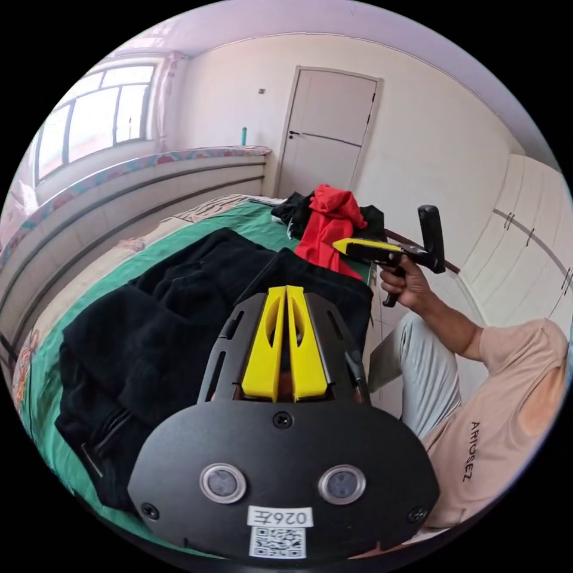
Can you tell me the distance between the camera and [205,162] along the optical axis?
1.445m

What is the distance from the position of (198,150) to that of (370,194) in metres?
2.344

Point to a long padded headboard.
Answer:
[119, 197]

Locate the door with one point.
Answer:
[328,134]

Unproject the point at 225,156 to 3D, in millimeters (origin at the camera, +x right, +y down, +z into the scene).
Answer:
(-812, -1731, 1676)

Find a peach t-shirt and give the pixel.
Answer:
(495,418)

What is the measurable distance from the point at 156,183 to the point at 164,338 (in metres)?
1.603

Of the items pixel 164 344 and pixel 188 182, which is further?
pixel 188 182

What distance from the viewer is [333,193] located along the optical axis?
0.706 metres

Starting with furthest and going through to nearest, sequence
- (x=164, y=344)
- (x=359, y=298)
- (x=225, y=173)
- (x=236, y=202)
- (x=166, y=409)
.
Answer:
(x=225, y=173) > (x=236, y=202) > (x=359, y=298) > (x=164, y=344) > (x=166, y=409)

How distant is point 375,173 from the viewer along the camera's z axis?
1878mm

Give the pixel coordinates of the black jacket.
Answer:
[179, 322]

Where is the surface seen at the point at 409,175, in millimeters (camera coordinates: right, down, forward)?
(1693, -1610, 1642)

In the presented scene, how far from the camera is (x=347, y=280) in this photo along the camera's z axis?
0.557 metres

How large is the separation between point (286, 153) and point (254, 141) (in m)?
0.681

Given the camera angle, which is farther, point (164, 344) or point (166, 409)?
point (164, 344)

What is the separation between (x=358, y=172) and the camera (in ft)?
6.547

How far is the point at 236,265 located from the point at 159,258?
1.097ft

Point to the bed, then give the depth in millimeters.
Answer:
[250,222], 894 millimeters

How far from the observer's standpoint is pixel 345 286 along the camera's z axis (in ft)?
1.784

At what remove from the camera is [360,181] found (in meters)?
2.065

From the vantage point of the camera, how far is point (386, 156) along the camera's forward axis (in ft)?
5.396
